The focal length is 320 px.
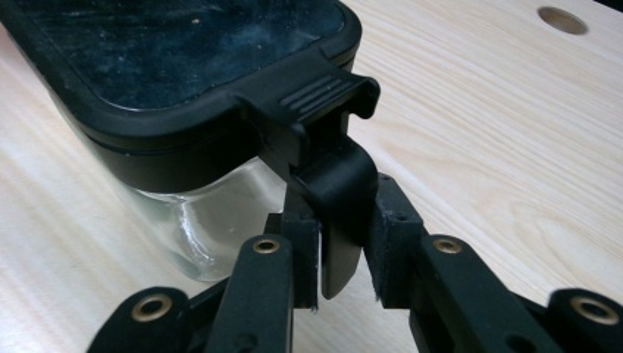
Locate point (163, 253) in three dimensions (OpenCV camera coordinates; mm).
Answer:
(-57, 30, 124)

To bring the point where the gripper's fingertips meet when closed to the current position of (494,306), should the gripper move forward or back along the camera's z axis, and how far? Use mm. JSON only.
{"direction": "back", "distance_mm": 61}

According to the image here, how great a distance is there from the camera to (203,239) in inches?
4.63

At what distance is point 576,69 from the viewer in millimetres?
262

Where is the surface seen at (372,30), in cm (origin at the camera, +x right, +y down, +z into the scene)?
(4.9, -11.6, 25.2)

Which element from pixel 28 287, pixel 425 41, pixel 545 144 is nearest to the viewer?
pixel 28 287

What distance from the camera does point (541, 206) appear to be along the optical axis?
0.176 meters

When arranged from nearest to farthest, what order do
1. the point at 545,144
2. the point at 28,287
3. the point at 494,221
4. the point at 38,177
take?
the point at 28,287, the point at 38,177, the point at 494,221, the point at 545,144

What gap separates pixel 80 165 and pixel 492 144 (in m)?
0.228

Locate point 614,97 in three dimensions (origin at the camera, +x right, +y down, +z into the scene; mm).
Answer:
(237, -61, 247)

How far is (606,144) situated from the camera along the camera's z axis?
214mm

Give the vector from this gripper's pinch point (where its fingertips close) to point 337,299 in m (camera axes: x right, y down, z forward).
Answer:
(0.002, 0.045, 0.020)

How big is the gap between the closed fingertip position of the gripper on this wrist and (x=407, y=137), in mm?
97

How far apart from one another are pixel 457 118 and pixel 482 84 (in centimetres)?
4.9

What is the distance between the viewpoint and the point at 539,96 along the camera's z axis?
9.25 inches

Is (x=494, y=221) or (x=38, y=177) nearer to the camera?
(x=38, y=177)

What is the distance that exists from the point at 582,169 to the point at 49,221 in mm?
288

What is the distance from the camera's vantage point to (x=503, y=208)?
17.2cm

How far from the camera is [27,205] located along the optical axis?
0.136 metres

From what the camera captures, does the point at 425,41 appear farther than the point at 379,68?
Yes

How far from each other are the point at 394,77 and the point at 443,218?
10.8 centimetres

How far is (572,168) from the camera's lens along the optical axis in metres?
0.197

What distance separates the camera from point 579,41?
29.1 centimetres

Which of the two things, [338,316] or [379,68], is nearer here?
[338,316]

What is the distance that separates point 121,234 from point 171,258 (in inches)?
1.29

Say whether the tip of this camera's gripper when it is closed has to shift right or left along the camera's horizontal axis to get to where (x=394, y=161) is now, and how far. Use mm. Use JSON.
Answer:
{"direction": "right", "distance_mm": 38}

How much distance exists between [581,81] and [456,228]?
0.199m
